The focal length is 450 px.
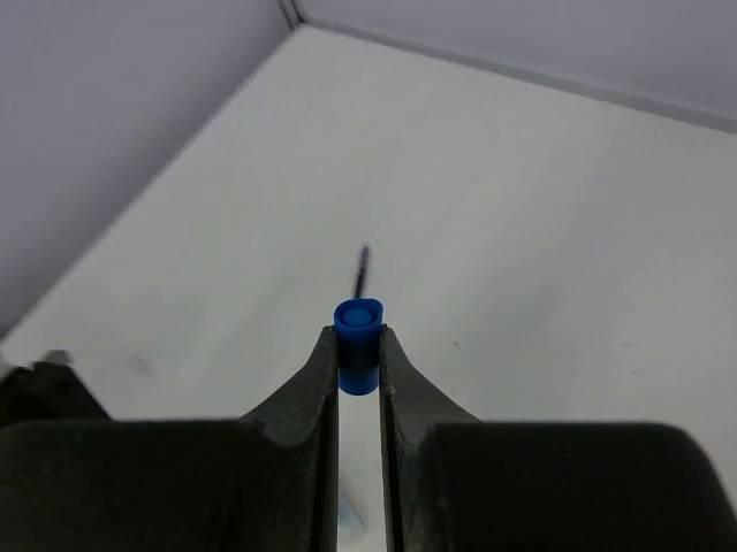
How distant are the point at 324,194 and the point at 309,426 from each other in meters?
0.538

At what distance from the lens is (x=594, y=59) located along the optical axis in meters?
0.538

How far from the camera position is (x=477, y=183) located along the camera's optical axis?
0.538 m

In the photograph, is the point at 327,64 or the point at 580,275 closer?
the point at 580,275

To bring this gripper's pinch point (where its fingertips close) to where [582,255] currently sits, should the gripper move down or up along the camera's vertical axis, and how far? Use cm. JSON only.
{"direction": "up", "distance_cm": 4.3}

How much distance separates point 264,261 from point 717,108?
552mm

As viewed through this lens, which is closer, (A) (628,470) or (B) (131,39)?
(A) (628,470)

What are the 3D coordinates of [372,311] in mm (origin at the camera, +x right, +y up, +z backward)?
(2, -11, -144)

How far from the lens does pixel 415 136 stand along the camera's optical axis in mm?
597

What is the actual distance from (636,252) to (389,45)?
1.595ft

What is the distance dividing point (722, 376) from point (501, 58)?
1.532ft

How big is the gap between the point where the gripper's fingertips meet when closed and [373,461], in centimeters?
31.7

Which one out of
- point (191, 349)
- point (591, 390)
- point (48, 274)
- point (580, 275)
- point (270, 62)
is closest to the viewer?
point (591, 390)

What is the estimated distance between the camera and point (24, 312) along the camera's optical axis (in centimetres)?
69.3

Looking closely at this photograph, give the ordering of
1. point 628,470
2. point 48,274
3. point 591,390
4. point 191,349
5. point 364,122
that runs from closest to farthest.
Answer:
1. point 628,470
2. point 591,390
3. point 191,349
4. point 364,122
5. point 48,274

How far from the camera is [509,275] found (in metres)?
0.473

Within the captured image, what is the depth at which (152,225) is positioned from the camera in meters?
0.655

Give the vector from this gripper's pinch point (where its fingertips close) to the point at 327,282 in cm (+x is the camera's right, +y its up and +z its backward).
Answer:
(-4.4, 1.5, -38.1)

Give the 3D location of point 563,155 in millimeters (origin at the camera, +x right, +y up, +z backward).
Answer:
(230, 142, -523)

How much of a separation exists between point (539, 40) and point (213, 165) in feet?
1.581

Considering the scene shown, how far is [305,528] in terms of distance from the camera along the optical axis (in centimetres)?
6.6

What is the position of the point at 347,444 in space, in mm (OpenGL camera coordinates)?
(-19, -164, -440)

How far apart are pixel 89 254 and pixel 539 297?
627 millimetres

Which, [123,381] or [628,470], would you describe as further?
[123,381]

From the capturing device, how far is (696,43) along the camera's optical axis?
460mm

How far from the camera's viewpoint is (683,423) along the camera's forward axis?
14.67 inches

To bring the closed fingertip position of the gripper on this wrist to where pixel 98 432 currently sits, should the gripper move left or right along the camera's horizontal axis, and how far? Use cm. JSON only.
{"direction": "left", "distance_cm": 1.9}
